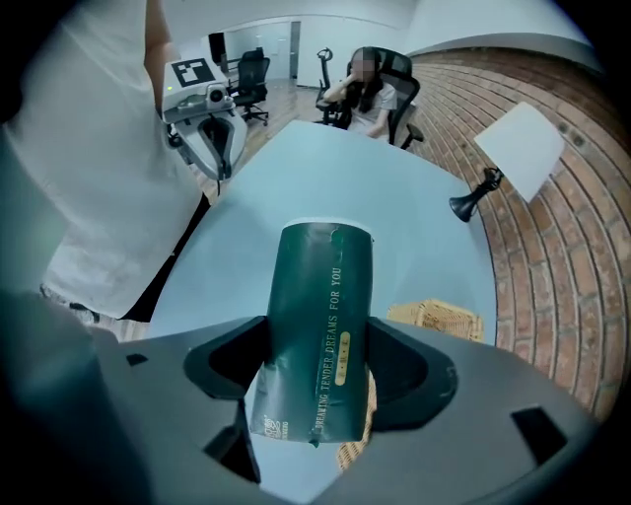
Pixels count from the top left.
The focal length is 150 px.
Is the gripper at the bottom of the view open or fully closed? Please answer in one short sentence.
The gripper is partly open, with its jaws on either side of an object.

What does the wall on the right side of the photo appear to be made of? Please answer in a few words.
Reddish-brown bricks.

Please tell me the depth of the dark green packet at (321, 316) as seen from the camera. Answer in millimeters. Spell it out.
Seventy-nine millimetres.

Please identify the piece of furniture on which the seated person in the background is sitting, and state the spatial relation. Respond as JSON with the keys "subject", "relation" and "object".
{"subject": "seated person", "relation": "on", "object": "black office chair"}

